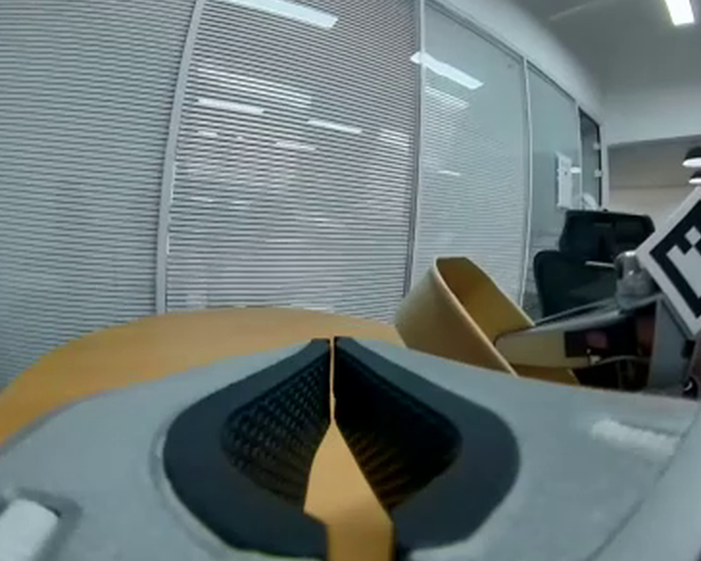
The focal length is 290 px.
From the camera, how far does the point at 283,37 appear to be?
874mm

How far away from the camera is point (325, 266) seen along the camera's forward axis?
1223 mm

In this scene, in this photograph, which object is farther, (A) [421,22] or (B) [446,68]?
(B) [446,68]

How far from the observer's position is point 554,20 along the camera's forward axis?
5.637 ft

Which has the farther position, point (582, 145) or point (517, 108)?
point (582, 145)

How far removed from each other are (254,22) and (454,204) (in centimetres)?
132.2

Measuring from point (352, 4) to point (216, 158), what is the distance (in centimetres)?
98.9

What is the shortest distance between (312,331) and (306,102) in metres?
0.868

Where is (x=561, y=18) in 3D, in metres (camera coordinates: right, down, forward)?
(2.114, -2.324, 1.660)

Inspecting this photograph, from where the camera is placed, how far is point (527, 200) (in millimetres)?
1845

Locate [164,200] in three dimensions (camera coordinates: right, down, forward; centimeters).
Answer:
(-64.3, -24.4, 86.3)

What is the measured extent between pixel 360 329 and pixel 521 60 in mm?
2255

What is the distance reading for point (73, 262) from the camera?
2.546ft

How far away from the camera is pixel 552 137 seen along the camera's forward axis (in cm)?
192.9

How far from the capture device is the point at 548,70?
181.2 cm

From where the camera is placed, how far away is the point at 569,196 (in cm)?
219.7

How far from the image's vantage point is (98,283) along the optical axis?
83.7 cm

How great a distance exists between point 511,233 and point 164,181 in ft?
6.530

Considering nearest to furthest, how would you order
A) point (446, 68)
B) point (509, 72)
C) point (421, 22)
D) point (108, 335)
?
1. point (108, 335)
2. point (421, 22)
3. point (446, 68)
4. point (509, 72)

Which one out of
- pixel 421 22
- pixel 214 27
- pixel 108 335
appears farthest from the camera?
pixel 421 22

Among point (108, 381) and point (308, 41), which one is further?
point (308, 41)

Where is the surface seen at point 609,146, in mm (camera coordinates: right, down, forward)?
(3299, -1432, 2667)

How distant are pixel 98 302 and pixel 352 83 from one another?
4.401ft
